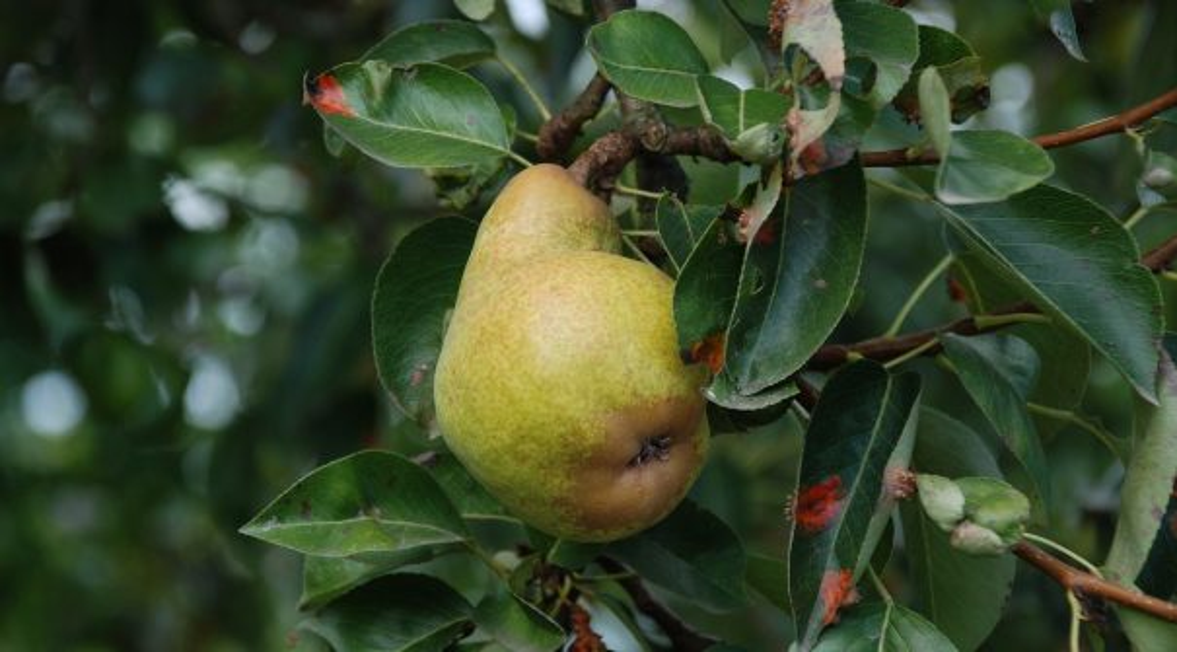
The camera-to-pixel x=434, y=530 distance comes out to 71.9 cm.
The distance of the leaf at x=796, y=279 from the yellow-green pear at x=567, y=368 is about 7.1 cm.
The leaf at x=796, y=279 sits 64.7 cm from the camera.
